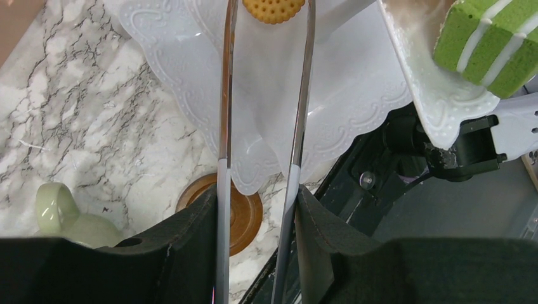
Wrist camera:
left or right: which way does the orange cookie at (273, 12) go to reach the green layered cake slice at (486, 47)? Right.
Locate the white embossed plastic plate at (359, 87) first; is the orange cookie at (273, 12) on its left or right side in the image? Left.
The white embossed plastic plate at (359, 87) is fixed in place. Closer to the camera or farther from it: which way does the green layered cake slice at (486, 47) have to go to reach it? Farther.
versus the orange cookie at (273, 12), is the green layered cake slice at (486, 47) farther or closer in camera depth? Closer.
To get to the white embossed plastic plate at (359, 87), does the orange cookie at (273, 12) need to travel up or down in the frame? Down.
